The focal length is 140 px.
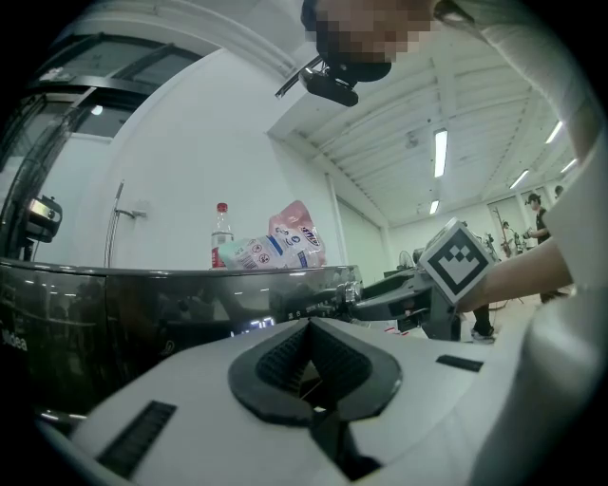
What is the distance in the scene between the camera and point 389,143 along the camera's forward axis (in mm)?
1763

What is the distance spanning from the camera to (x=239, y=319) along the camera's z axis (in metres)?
0.104

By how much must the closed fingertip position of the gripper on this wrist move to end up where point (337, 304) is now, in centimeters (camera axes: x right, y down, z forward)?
(3.6, 2.7, 7.6)

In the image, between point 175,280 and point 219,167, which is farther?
point 219,167

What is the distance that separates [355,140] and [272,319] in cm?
243.5

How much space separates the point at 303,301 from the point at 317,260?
0.713 feet

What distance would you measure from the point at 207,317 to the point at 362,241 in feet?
11.030

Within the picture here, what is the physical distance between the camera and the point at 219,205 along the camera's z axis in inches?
14.80

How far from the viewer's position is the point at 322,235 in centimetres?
163.1

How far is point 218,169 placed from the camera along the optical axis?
0.840 m

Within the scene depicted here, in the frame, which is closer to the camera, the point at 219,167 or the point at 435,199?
the point at 219,167

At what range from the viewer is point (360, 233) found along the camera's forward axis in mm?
3203

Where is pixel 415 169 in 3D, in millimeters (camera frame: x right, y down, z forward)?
(2262, -1587, 2304)

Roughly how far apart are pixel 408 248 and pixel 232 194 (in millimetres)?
5307

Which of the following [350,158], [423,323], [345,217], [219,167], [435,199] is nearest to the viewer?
[423,323]

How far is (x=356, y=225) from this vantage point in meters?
3.156

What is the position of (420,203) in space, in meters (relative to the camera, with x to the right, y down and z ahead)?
(3.654, -1.362, 3.741)

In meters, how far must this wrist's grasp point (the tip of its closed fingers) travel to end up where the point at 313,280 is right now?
0.047

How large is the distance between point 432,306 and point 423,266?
5.1cm

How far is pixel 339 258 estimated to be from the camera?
1824 millimetres

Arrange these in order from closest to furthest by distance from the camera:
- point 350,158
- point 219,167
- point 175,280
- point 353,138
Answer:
point 175,280
point 219,167
point 353,138
point 350,158

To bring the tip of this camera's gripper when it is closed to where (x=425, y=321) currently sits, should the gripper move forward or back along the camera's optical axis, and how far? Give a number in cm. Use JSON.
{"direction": "forward", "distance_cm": 3.3}

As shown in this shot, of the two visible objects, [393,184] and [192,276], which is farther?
[393,184]

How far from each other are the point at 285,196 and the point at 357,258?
2.007 meters

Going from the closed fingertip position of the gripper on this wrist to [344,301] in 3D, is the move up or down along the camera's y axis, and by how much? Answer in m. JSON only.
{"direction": "down", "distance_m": 0.029}

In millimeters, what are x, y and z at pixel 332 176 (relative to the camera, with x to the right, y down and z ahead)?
(447, -1204, 2278)

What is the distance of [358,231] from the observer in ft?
10.322
